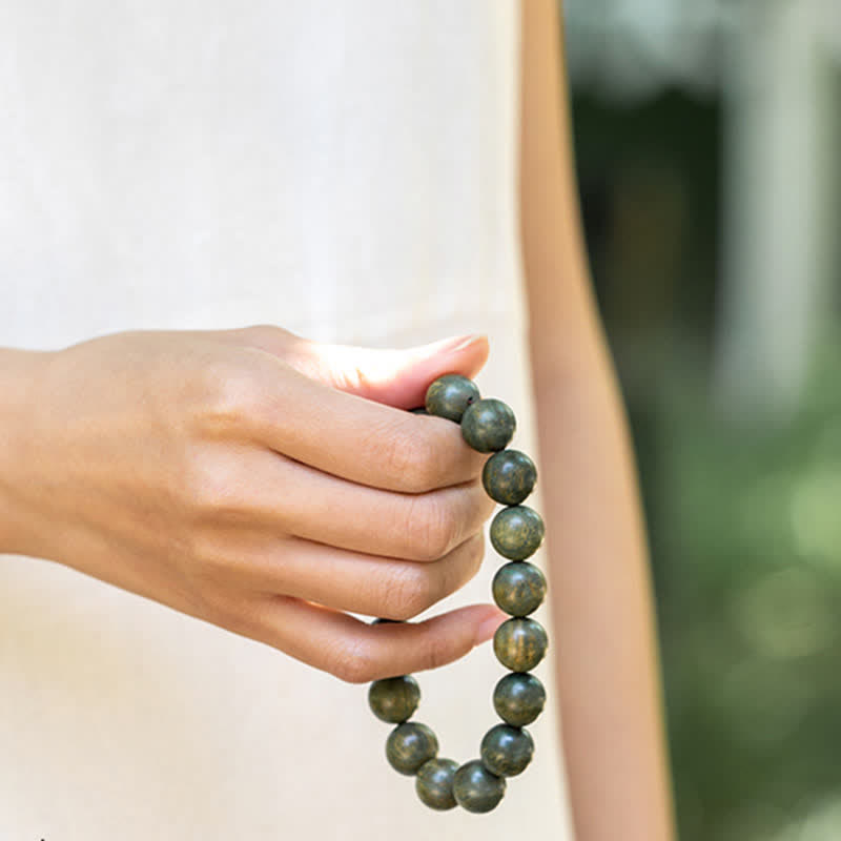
<question>For the log: distance between the round bead near [517, 532] and the beaded bracelet near [507, 639]? Round it.</question>
<answer>The real-world distance between the round bead near [517, 532] and the beaded bracelet near [507, 639] is approximately 0.02 meters.</answer>
<question>longest dimension the beaded bracelet near [507, 639]
Round it.</question>
<answer>At its longest, the beaded bracelet near [507, 639] measures roughly 0.09 meters.</answer>
<question>teleop here, will the round bead near [517, 532] fit between the pads at 0.027 meters open?</question>
<answer>Yep</answer>
